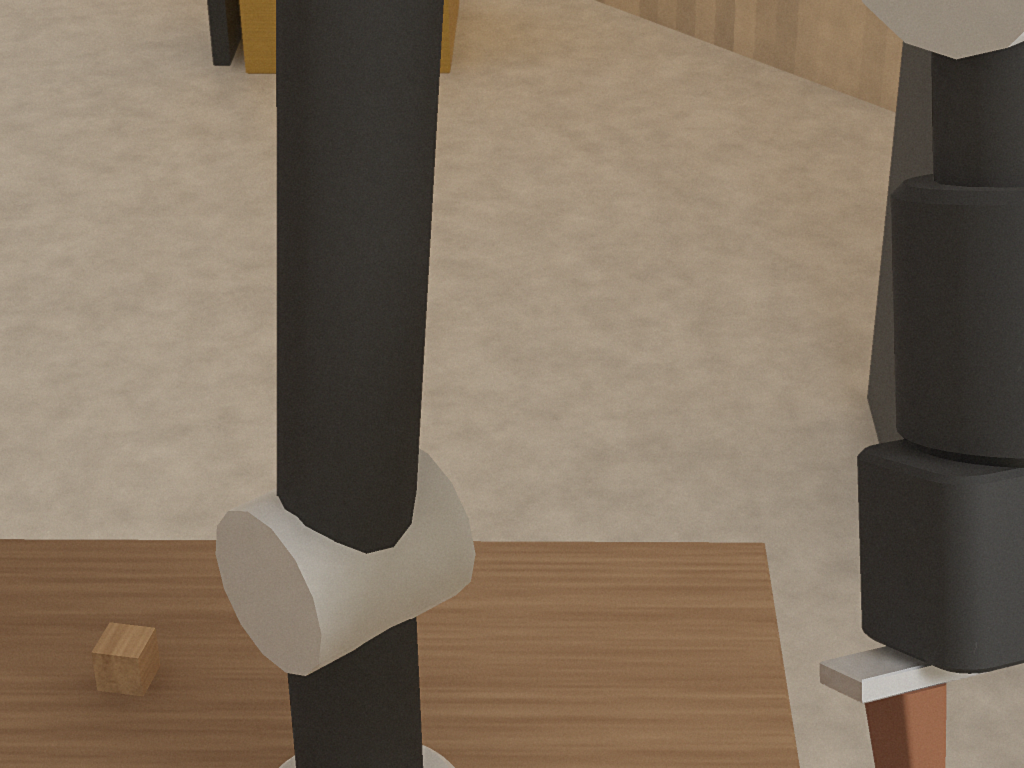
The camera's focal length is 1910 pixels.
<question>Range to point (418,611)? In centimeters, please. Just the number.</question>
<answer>72.4</answer>
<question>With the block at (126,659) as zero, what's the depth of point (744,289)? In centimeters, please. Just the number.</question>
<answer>205.1</answer>
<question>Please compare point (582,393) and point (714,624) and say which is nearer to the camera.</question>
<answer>point (714,624)</answer>
